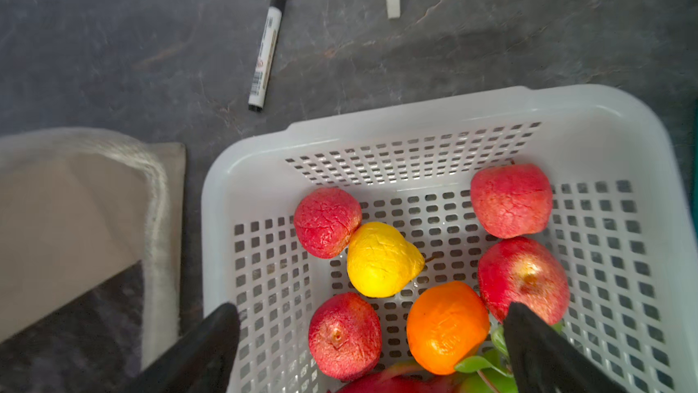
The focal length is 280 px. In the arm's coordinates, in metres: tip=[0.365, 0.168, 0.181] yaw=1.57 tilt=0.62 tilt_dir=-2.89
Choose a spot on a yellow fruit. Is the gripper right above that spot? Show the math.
Yellow fruit: pixel (380, 259)
Spot straight below the gripper: (395, 255)
Error right in the picture ~ -0.011 m
Error up in the picture ~ -0.002 m
Picture right, in the arm's axes = (cos(yaw), sin(yaw)) = (cos(1.57), sin(1.57)) = (0.001, 1.000)
Picture up, in the arm's axes = (-sin(yaw), cos(yaw)) = (-1.000, 0.001)
Move = error right * picture right + error up * picture up = -0.011 * (0.001, 1.000) + (-0.002) * (-1.000, 0.001) = (0.002, -0.011) m
New position = tip + move = (0.365, 0.168) + (0.002, -0.011) = (0.367, 0.157) m
Distance to move = sqrt(0.002**2 + (-0.011)**2) = 0.011 m
Lined up (within 0.02 m)? 0.011 < 0.02, so yes
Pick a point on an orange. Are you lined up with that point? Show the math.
Orange: pixel (446, 327)
Spot straight below the gripper: (395, 255)
Error right in the picture ~ 0.034 m
Error up in the picture ~ -0.042 m
Picture right, in the arm's axes = (cos(yaw), sin(yaw)) = (cos(1.57), sin(1.57)) = (0.001, 1.000)
Picture up, in the arm's axes = (-sin(yaw), cos(yaw)) = (-1.000, 0.001)
Move = error right * picture right + error up * picture up = 0.034 * (0.001, 1.000) + (-0.042) * (-1.000, 0.001) = (0.042, 0.034) m
New position = tip + move = (0.365, 0.168) + (0.042, 0.034) = (0.407, 0.202) m
Distance to move = sqrt(0.042**2 + 0.034**2) = 0.054 m
Lined up (within 0.02 m)? 0.054 >= 0.02, so no
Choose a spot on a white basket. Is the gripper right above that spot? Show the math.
White basket: pixel (420, 112)
Spot straight below the gripper: (395, 255)
Error right in the picture ~ 0.020 m
Error up in the picture ~ 0.084 m
Picture right, in the arm's axes = (cos(yaw), sin(yaw)) = (cos(1.57), sin(1.57)) = (0.001, 1.000)
Picture up, in the arm's axes = (-sin(yaw), cos(yaw)) = (-1.000, 0.001)
Move = error right * picture right + error up * picture up = 0.020 * (0.001, 1.000) + 0.084 * (-1.000, 0.001) = (-0.084, 0.020) m
New position = tip + move = (0.365, 0.168) + (-0.084, 0.020) = (0.281, 0.188) m
Distance to move = sqrt((-0.084)**2 + 0.020**2) = 0.086 m
Lined up (within 0.02 m)? 0.086 >= 0.02, so no
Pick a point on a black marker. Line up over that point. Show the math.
Black marker: pixel (267, 44)
Spot straight below the gripper: (395, 255)
Error right in the picture ~ -0.132 m
Error up in the picture ~ 0.189 m
Picture right, in the arm's axes = (cos(yaw), sin(yaw)) = (cos(1.57), sin(1.57)) = (0.001, 1.000)
Picture up, in the arm's axes = (-sin(yaw), cos(yaw)) = (-1.000, 0.001)
Move = error right * picture right + error up * picture up = -0.132 * (0.001, 1.000) + 0.189 * (-1.000, 0.001) = (-0.189, -0.132) m
New position = tip + move = (0.365, 0.168) + (-0.189, -0.132) = (0.176, 0.036) m
Distance to move = sqrt((-0.189)**2 + (-0.132)**2) = 0.231 m
Lined up already (within 0.02 m)? 0.231 >= 0.02, so no
